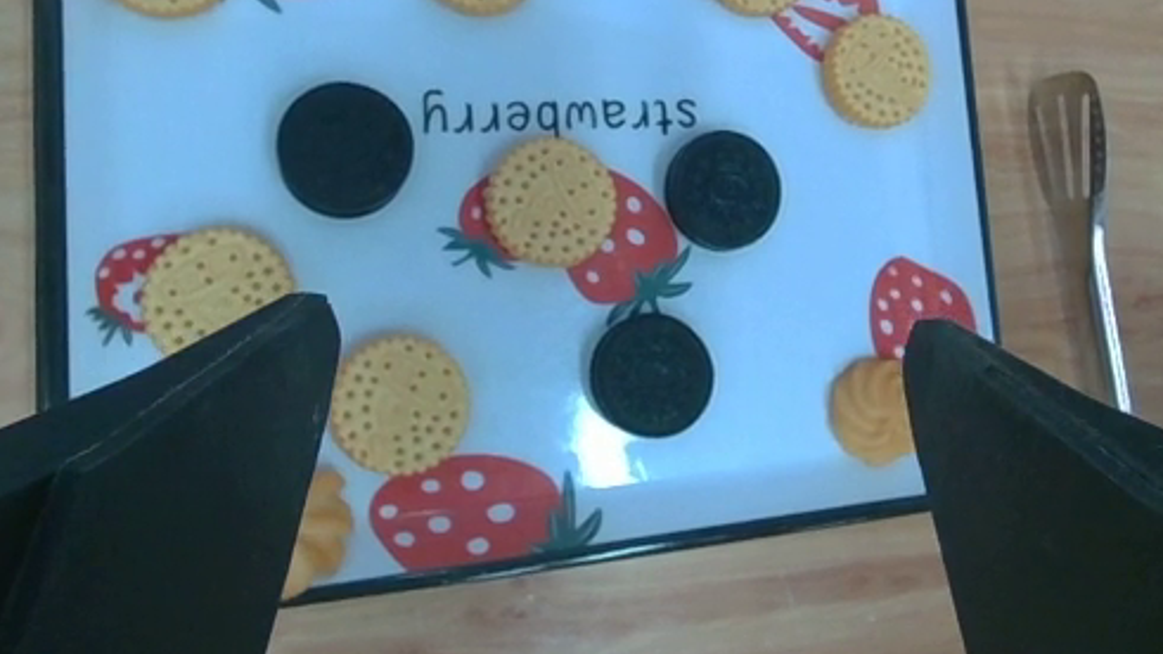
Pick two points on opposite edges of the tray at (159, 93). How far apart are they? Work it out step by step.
Actual size ≈ 35.8 cm
Opposite edges: (39, 209), (982, 198)
Apparent size = √((982 - 39)² + (209 - 198)²) = 943 px
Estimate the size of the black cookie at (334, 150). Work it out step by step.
Actual size ≈ 4.6 cm
Opposite edges: (278, 150), (413, 150)
Apparent size = 413 - 278 = 135 px
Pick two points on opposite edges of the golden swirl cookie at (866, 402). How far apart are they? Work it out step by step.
Actual size ≈ 4.2 cm
Opposite edges: (860, 359), (876, 464)
Apparent size = √((876 - 860)² + (464 - 359)²) = 106 px
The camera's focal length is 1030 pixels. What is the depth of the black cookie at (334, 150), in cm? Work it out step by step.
Depth = focal length · actual size / apparent size = 1030 · 4.6 / 135 = 35.1 cm
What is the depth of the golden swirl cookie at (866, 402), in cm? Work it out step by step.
Depth = focal length · actual size / apparent size = 1030 · 4.2 / 106 = 40.8 cm
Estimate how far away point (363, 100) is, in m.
0.36
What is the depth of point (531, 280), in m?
0.38
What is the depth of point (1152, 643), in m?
0.08
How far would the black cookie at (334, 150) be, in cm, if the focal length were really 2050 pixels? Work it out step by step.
Depth = focal length · actual size / apparent size = 2050 · 4.6 / 135 = 69.9 cm
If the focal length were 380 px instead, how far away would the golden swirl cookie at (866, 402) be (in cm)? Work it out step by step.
Depth = focal length · actual size / apparent size = 380 · 4.2 / 106 = 15.1 cm
